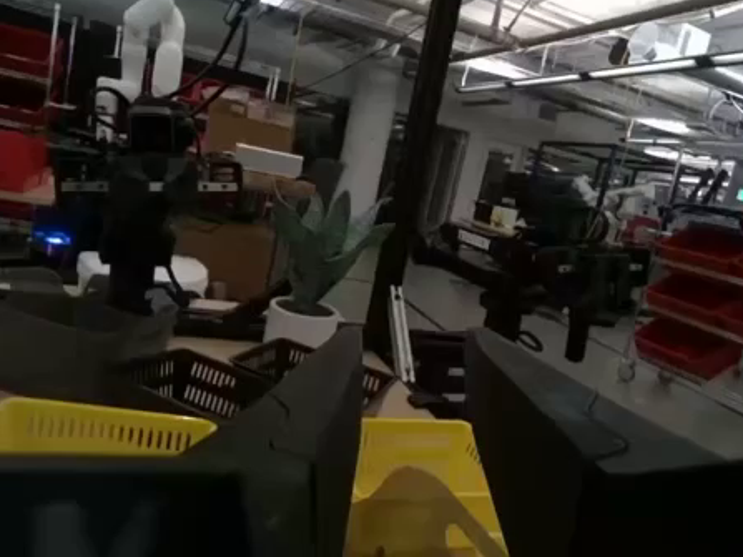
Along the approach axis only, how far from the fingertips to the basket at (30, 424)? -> Approx. 21 cm.
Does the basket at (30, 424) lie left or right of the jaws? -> Confirmed: left.
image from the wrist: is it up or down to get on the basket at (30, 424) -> Camera frame says down.
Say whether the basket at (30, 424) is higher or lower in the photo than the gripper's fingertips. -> The basket at (30, 424) is lower in the photo.
